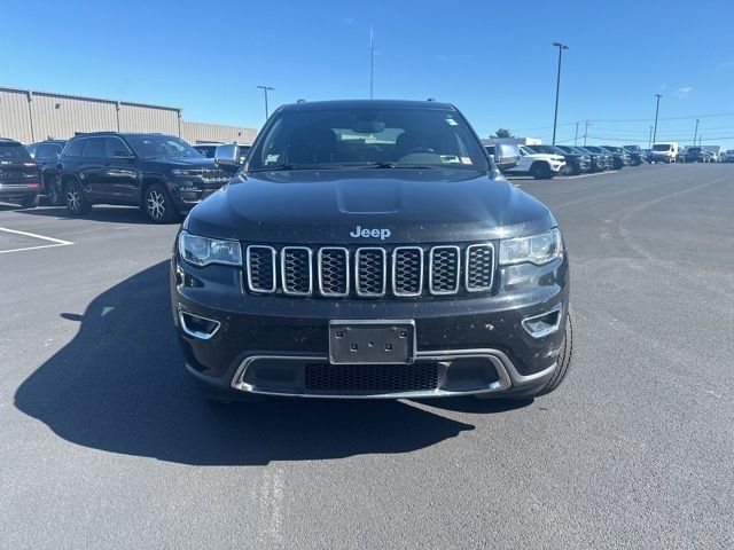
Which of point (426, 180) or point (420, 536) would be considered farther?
point (426, 180)

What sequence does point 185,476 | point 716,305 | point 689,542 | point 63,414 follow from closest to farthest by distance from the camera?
point 689,542 < point 185,476 < point 63,414 < point 716,305

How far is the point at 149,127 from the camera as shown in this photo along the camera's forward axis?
47.7 meters

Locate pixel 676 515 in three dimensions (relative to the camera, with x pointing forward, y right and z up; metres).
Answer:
(2.48, 1.32, -1.03)

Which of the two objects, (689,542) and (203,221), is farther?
(203,221)

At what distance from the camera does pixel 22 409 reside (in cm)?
343

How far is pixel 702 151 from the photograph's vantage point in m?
74.1

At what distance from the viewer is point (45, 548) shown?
2.29 meters

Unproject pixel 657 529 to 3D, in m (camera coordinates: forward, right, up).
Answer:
(2.39, 1.20, -1.05)

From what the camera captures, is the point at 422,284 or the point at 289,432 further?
the point at 289,432

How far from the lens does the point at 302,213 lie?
277 cm

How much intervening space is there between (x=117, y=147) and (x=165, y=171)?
1.73 metres

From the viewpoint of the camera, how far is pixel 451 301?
261 cm

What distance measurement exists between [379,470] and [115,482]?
125 centimetres

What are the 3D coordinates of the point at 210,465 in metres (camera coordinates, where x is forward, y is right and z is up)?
(2.87, -0.78, -0.95)

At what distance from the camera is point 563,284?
2891 mm

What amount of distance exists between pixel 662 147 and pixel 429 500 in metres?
73.6

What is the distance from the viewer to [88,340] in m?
4.62

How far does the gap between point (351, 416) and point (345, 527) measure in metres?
0.97

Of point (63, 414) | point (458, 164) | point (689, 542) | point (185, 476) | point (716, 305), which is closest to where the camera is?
point (689, 542)

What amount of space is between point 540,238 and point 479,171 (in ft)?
3.66

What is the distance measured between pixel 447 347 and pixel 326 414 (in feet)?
3.66

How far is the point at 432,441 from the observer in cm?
310
